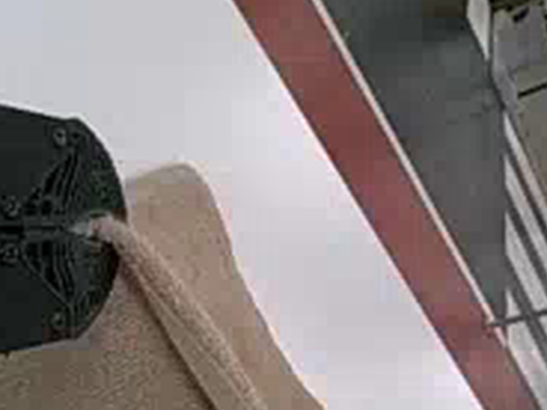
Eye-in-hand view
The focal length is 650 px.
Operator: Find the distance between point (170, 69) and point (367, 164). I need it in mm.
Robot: 2525 millimetres.
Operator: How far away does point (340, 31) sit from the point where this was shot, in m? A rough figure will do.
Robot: 3.21 metres.
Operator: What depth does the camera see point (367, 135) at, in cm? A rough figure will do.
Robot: 305 centimetres.
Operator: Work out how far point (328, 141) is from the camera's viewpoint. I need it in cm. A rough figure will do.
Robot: 265 centimetres.
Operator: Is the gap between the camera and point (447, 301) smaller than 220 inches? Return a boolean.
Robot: True
